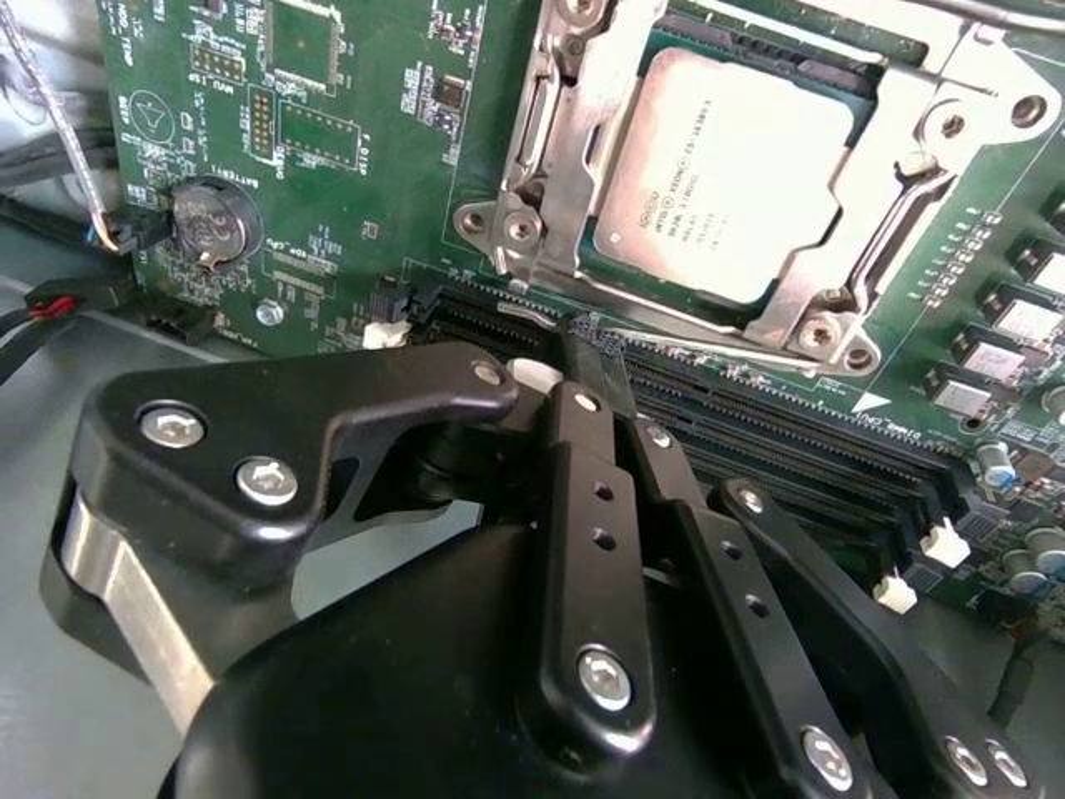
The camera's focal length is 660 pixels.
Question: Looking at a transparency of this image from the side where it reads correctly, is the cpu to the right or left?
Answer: right

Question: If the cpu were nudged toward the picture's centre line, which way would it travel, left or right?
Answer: left

